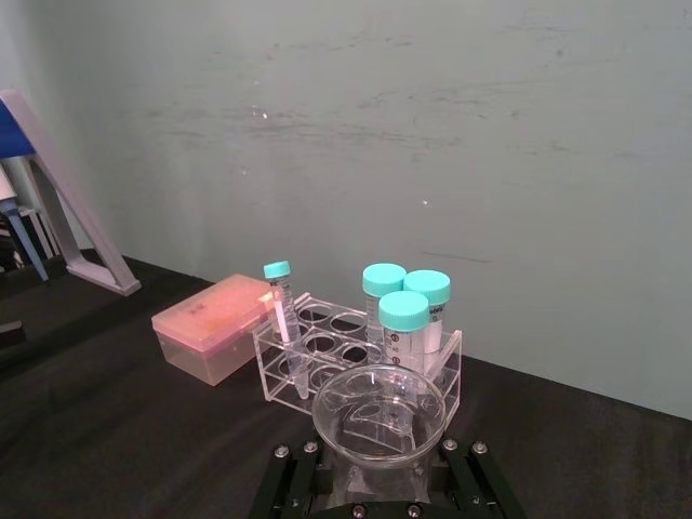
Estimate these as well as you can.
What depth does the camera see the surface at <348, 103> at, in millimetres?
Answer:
688 mm from the camera.
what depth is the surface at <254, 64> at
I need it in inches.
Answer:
Maybe 29.8 in.
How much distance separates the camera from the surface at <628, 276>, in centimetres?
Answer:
Estimated at 56.6 cm.
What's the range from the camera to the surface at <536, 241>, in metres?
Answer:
I'd say 0.612 m.
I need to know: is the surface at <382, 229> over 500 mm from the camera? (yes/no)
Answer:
Yes.
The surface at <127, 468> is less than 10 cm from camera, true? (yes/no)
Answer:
No.
